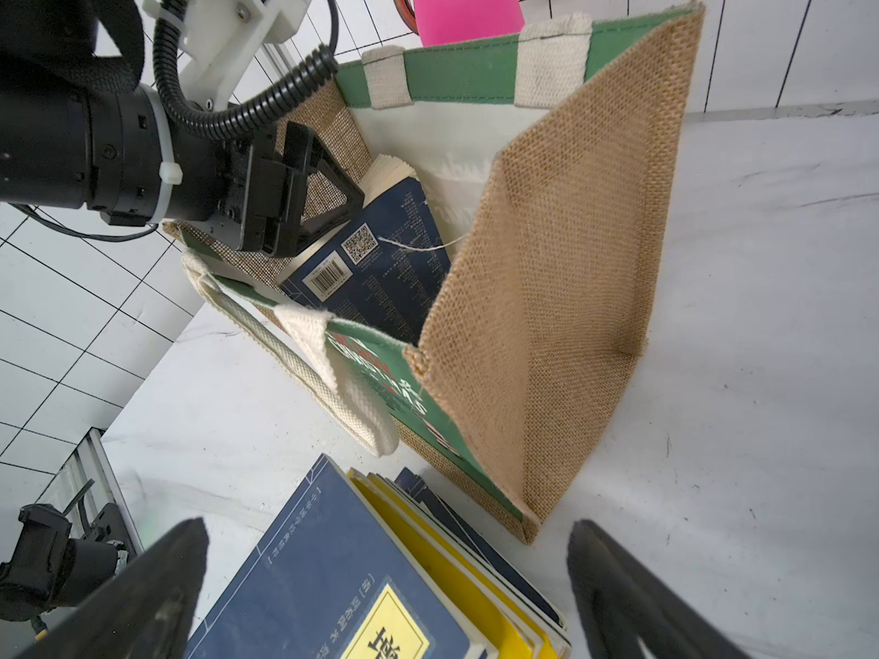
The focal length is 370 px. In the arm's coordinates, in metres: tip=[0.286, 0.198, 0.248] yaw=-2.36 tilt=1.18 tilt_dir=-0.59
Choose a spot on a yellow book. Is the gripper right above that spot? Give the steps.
Yellow book: pixel (483, 607)
Going straight down, the gripper lands at: (499, 592)
Offset right in the image ≈ -0.007 m
Offset up in the image ≈ -0.006 m
Image right, in the arm's axes = (cos(yaw), sin(yaw)) = (cos(-2.36), sin(-2.36)) = (-0.710, -0.704)
Image up, in the arm's axes = (-sin(yaw), cos(yaw)) = (0.704, -0.710)
Move = offset right × image right + offset up × image up = -0.007 × (-0.710, -0.704) + (-0.006) × (0.704, -0.710) = (0.001, 0.009) m
New position = tip + move = (0.286, 0.198) + (0.001, 0.009) = (0.287, 0.207) m
Length of the move = √(0.001² + 0.009²) = 0.009 m
Lined up (within 0.02 m)? 0.009 < 0.02, so yes
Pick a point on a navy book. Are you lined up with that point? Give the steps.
Navy book: pixel (329, 593)
Going straight down, the gripper lands at: (499, 592)
Offset right in the image ≈ -0.081 m
Offset up in the image ≈ -0.001 m
Image right, in the arm's axes = (cos(yaw), sin(yaw)) = (cos(-2.36), sin(-2.36)) = (-0.710, -0.704)
Image up, in the arm's axes = (-sin(yaw), cos(yaw)) = (0.704, -0.710)
Move = offset right × image right + offset up × image up = -0.081 × (-0.710, -0.704) + (-0.001) × (0.704, -0.710) = (0.057, 0.058) m
New position = tip + move = (0.286, 0.198) + (0.057, 0.058) = (0.343, 0.256) m
Length of the move = √(0.057² + 0.058²) = 0.081 m
Lined up (within 0.02 m)? 0.081 ≥ 0.02, so no
